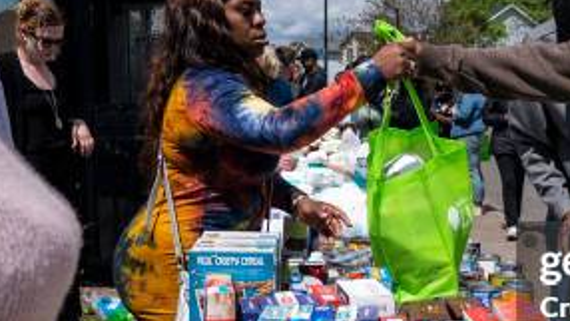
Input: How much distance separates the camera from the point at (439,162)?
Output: 216.2 cm
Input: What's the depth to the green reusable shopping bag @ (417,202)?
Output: 217.0 cm
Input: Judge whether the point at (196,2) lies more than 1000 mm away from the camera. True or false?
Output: true
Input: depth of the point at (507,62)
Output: 226.6 cm
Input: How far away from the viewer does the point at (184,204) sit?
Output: 226.2 cm
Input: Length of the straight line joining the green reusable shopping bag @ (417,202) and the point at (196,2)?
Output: 67.3 cm
